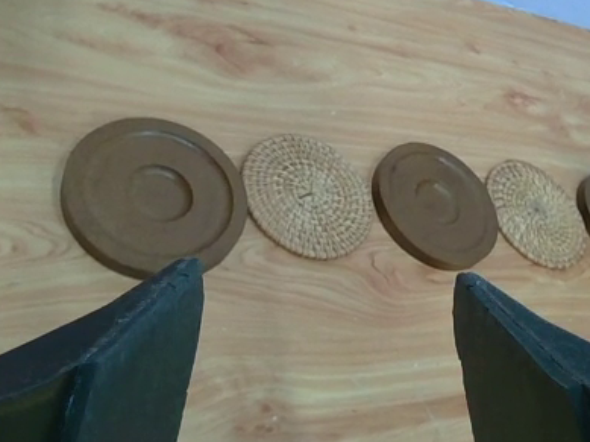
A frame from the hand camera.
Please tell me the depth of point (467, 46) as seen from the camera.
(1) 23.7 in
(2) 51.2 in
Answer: 1
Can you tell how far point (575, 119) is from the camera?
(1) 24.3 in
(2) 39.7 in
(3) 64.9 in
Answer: 1
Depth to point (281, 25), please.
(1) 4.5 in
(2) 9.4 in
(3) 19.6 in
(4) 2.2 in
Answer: 3
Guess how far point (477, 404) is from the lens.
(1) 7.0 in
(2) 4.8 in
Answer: 2
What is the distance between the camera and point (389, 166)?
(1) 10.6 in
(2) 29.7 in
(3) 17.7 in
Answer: 3
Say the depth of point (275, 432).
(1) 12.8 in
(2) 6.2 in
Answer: 1
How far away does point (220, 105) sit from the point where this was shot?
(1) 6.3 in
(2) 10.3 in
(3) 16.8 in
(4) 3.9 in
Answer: 3
